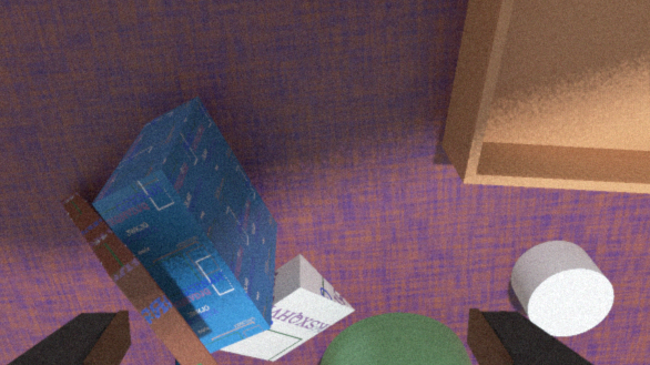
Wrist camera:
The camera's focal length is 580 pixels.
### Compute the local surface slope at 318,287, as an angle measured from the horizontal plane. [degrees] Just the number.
90

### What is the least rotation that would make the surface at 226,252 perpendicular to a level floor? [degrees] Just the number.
1

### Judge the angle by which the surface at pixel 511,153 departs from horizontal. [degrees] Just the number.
90

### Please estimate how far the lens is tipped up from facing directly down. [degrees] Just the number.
26

